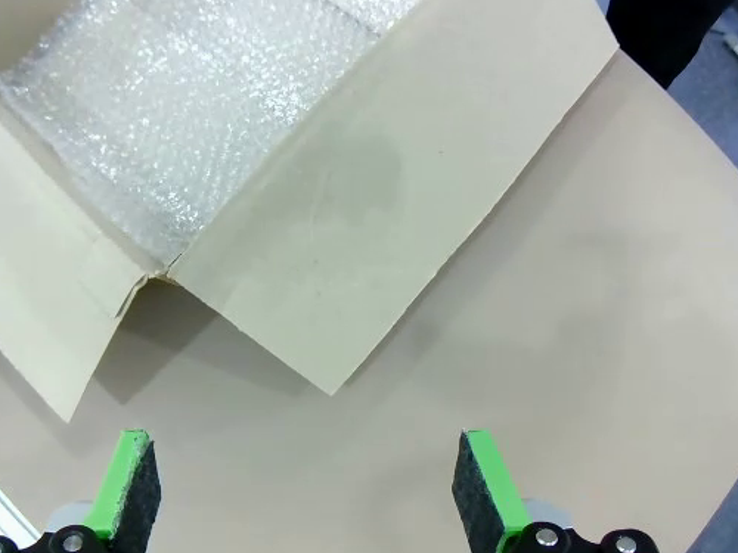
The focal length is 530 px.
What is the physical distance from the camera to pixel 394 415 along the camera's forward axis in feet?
1.134

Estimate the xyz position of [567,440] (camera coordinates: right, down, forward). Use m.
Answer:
(0.142, 0.114, 0.349)

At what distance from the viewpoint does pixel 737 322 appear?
36.6cm

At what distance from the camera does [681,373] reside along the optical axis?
35.8 cm

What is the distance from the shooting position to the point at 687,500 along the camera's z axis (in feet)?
1.137

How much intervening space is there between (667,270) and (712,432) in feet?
0.449

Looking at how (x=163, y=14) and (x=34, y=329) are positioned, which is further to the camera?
(x=163, y=14)

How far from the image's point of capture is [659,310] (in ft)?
1.190

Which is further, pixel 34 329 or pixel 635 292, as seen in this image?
pixel 635 292

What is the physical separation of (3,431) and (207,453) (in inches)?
6.70

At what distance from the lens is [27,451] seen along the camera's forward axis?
32.8 centimetres

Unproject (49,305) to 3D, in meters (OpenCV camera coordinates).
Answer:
(-0.183, 0.015, 0.268)

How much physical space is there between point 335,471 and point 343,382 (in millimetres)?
61

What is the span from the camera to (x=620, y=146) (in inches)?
14.81

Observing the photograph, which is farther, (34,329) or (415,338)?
(415,338)

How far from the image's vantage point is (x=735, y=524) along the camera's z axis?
1.199 m

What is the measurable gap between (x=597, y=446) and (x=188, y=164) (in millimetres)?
352

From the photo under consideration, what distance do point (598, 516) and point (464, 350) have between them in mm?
167

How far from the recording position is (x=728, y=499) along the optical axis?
1206mm

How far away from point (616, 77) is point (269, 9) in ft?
0.916

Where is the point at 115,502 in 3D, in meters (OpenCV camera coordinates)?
(-0.053, 0.047, 0.096)
